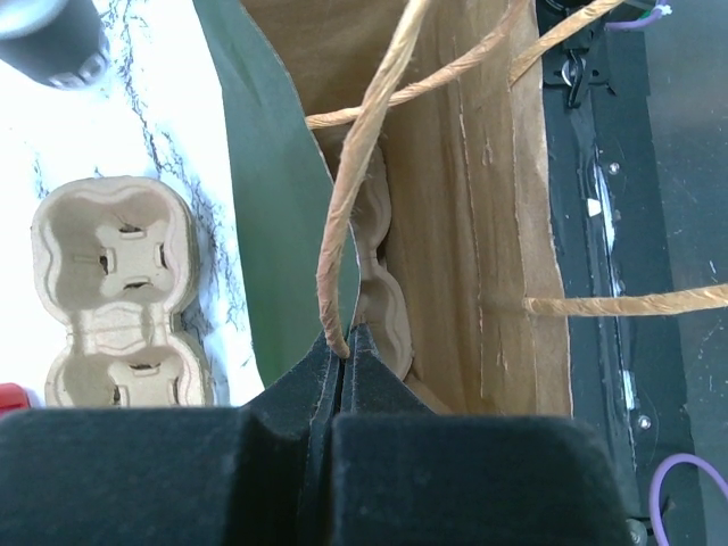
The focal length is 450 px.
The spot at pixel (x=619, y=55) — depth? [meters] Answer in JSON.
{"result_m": 0.429}
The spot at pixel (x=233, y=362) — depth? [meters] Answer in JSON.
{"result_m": 0.375}
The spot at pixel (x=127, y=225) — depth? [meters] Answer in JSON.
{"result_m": 0.346}
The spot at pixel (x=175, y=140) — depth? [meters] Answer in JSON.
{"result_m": 0.381}
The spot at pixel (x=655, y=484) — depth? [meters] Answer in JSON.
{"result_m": 0.402}
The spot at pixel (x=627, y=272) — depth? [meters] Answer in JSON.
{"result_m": 0.416}
